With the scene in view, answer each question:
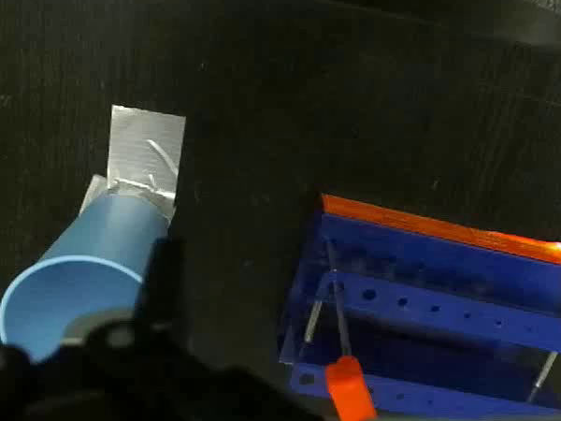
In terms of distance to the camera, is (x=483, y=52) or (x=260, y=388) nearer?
(x=260, y=388)

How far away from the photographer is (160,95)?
472 mm

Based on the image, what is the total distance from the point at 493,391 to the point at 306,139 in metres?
0.24

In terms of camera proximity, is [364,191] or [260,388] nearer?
[260,388]

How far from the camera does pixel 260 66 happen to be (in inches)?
18.41

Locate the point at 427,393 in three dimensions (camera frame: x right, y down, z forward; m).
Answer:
(0.110, 0.137, 0.509)

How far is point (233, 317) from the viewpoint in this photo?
1.782 feet

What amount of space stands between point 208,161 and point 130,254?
0.406 ft

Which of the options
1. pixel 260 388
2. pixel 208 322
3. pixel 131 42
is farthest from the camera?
pixel 208 322

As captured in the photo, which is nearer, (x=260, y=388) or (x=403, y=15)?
(x=260, y=388)

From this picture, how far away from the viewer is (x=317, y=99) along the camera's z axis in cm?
47.7

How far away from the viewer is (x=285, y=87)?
47.3 cm

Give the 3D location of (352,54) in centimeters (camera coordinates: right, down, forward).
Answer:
(4.8, -10.4, 46.6)

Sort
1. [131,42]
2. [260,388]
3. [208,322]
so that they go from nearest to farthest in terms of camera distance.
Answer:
[260,388]
[131,42]
[208,322]

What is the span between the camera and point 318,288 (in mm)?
477

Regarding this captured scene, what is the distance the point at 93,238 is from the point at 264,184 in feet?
0.48

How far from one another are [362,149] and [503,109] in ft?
0.33

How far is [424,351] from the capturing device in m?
0.54

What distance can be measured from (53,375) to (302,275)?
403mm

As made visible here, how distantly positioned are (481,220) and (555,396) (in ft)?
0.54

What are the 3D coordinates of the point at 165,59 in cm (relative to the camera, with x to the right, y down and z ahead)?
(-7.7, -10.1, 46.2)

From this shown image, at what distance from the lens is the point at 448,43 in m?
0.47

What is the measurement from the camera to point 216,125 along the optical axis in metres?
0.48
